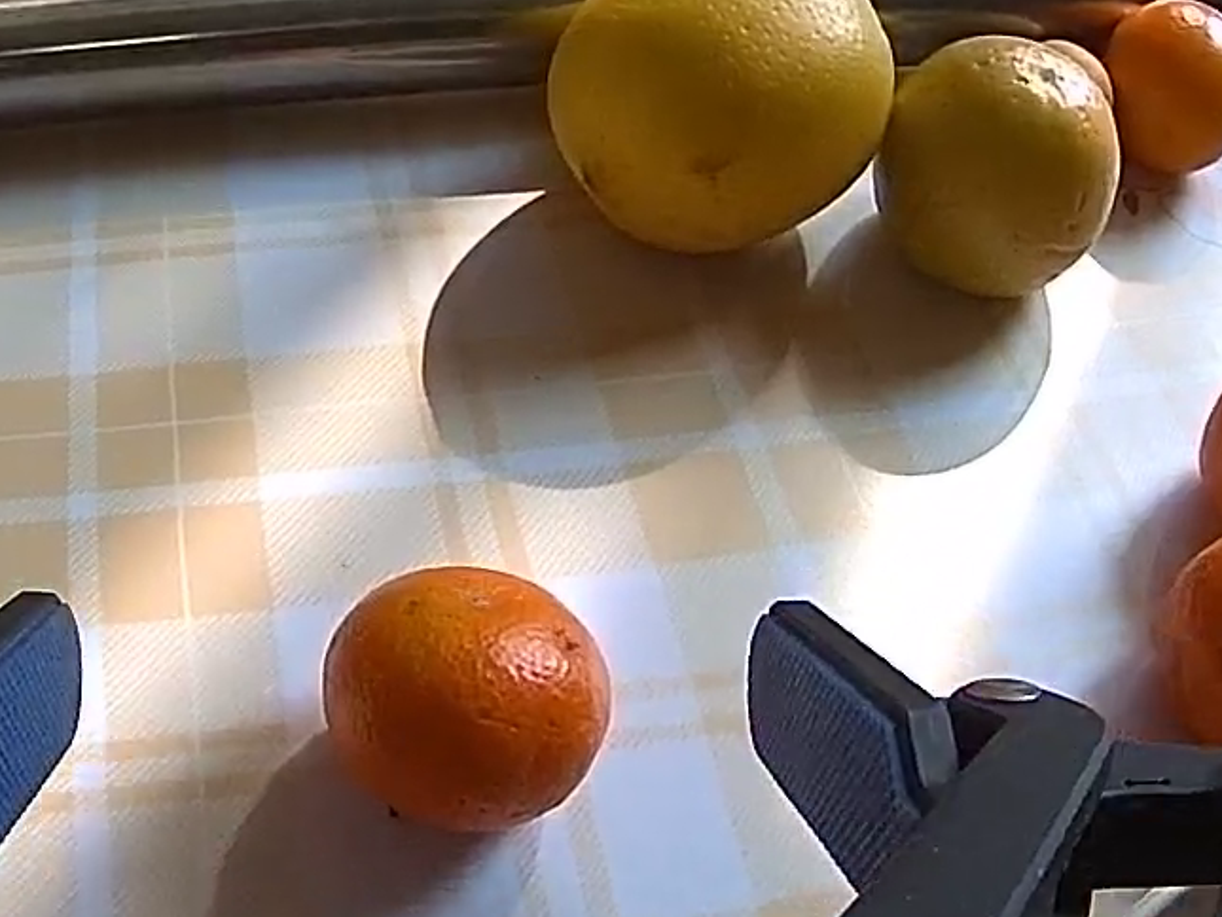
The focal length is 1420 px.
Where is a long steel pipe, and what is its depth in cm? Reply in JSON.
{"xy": [377, 25], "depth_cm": 26.0}
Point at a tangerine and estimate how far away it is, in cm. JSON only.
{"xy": [461, 692], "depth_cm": 15.5}
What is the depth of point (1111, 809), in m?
0.083
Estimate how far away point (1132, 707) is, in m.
0.182
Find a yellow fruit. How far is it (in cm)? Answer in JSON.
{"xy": [724, 76], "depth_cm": 21.7}
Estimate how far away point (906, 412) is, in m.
0.223
